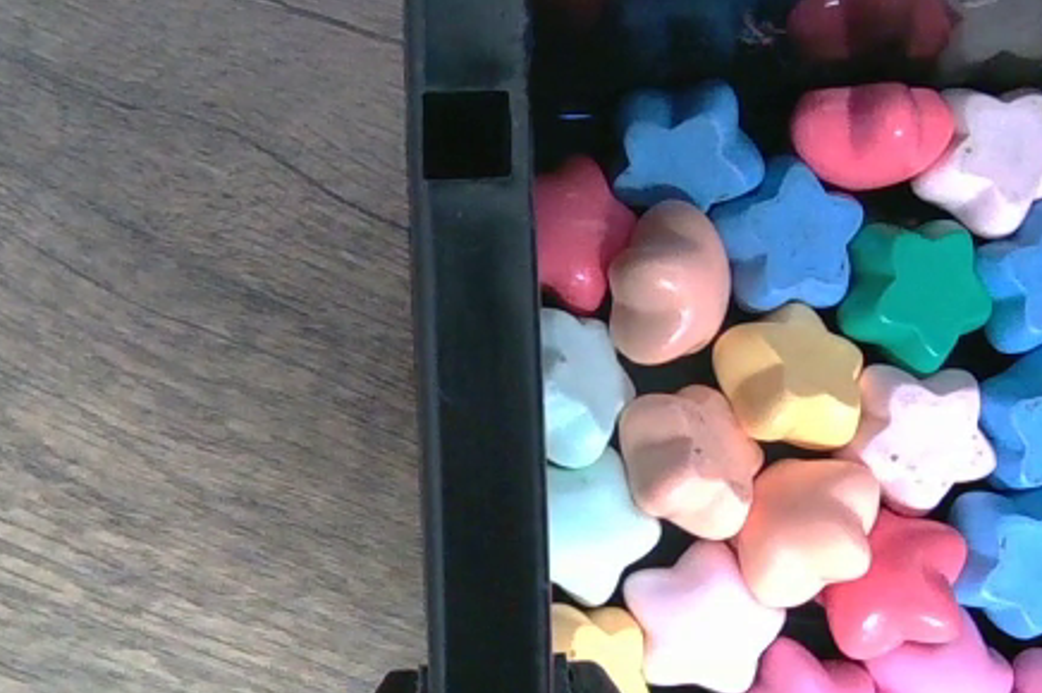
Query: with the black tray near (x=476, y=278) as reference, is the candies up or down in the image
Result: down
Query: If the black tray near (x=476, y=278) were pushed to the candies, would it move closer to the viewer or farther from the viewer?
Result: farther
Query: Is one of the candies narrower than 35 millimetres or not?
Result: yes
